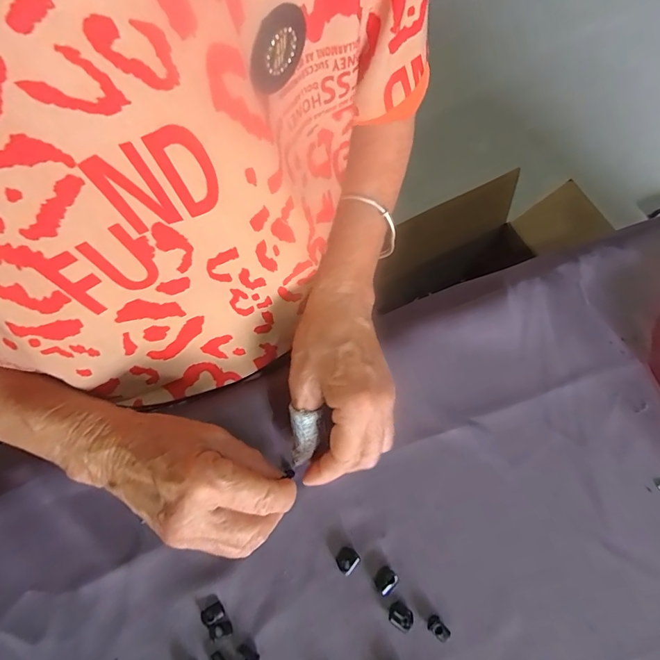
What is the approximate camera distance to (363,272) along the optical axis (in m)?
0.272

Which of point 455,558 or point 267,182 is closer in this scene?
point 267,182

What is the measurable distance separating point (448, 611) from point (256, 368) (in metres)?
0.215

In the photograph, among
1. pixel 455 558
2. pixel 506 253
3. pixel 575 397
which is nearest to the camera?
pixel 455 558

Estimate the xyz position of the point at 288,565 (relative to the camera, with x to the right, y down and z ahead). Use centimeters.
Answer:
(-2.9, 16.3, 27.5)

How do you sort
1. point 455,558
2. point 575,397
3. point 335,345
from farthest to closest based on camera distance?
point 575,397 > point 455,558 > point 335,345

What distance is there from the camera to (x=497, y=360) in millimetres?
321

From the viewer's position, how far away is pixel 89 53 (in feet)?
0.429

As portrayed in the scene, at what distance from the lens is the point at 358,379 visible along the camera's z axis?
240 mm

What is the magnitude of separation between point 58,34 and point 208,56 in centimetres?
5.1

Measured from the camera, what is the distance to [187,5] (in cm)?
14.2

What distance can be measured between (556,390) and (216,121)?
30.0 centimetres

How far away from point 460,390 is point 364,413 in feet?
0.369

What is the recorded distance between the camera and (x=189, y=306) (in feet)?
0.815

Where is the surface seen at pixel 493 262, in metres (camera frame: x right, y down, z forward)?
(0.306, -0.127, 0.743)

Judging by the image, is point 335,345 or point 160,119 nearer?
point 160,119

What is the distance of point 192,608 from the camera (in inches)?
10.46

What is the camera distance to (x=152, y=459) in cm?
22.1

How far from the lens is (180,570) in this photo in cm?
27.0

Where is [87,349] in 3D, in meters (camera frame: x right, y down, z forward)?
(-0.140, 0.011, 0.229)

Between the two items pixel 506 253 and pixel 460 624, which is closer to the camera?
pixel 460 624

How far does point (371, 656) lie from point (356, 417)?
16.1 cm

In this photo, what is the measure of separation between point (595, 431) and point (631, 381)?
4.9cm
